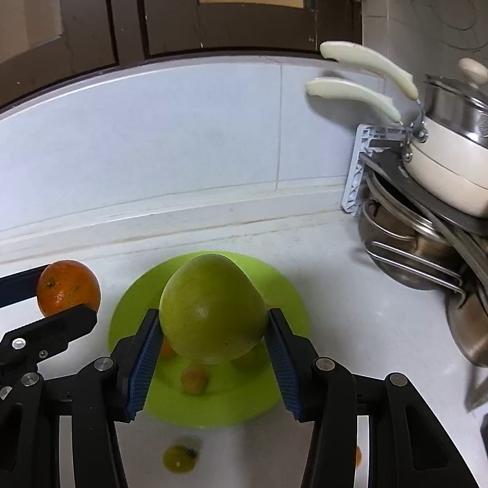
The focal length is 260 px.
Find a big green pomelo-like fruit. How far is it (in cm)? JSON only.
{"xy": [213, 310], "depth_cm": 9.5}
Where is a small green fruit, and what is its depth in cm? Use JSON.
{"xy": [179, 458], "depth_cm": 16.4}
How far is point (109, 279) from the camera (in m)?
0.353
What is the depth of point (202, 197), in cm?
39.6
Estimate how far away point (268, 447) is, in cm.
18.3
